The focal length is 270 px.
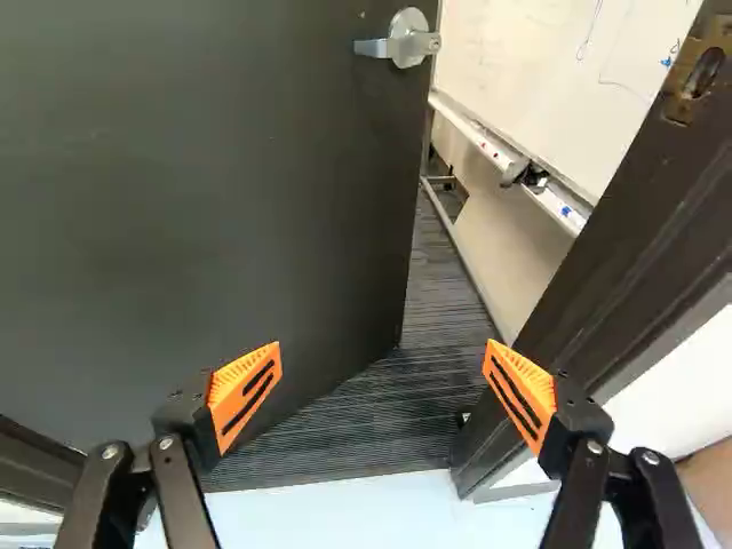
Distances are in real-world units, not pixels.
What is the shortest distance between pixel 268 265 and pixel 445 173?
2.209 meters

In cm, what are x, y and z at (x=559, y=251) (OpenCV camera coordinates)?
(63.2, -11.9, 91.9)

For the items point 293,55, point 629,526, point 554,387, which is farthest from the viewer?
point 293,55

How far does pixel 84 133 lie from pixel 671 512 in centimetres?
53.8

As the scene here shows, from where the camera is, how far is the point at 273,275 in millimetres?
571

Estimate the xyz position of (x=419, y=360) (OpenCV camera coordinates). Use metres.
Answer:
(0.182, 0.310, 1.118)

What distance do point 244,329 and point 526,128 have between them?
1.029 meters

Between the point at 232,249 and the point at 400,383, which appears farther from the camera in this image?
the point at 400,383

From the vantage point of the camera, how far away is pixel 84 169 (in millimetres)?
315

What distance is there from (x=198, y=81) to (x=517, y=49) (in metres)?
1.019

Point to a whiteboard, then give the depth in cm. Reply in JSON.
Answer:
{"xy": [561, 79], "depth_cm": 70.7}

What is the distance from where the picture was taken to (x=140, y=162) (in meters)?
0.344

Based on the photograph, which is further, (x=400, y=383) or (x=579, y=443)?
(x=400, y=383)

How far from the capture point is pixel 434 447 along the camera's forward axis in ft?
2.907

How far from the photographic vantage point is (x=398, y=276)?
85.5 centimetres

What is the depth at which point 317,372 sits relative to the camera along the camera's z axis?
2.943ft

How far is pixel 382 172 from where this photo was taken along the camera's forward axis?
0.585 m

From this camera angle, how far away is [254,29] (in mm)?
334
